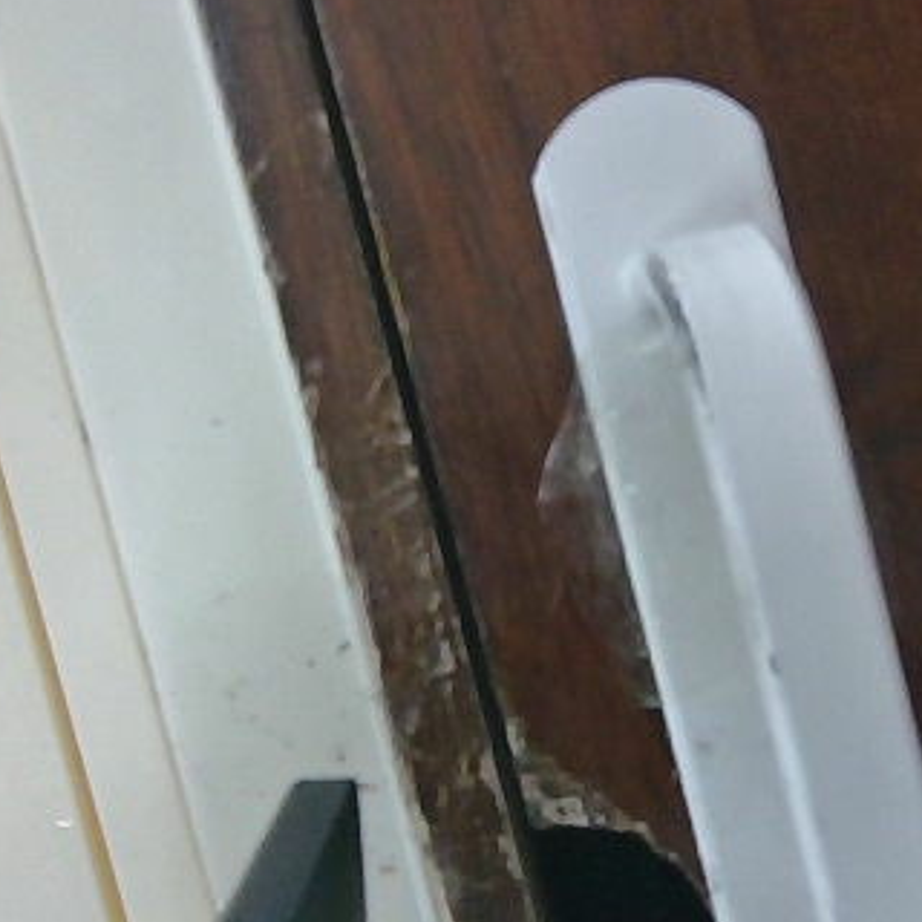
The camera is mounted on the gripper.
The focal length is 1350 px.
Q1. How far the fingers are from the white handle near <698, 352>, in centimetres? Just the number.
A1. 5.4

